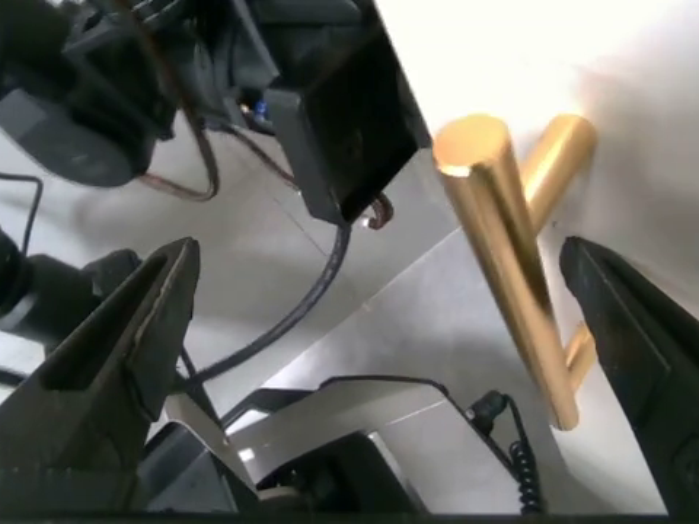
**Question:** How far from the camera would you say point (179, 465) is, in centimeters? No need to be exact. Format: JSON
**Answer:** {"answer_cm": 37}

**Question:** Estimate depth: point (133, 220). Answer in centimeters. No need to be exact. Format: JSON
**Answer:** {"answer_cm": 66}

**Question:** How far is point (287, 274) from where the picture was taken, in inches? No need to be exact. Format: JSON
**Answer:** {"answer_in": 32}

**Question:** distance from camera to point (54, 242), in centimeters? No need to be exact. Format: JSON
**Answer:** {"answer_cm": 64}

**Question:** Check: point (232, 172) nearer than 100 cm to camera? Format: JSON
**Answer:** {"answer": true}

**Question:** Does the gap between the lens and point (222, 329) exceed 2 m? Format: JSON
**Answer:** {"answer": false}

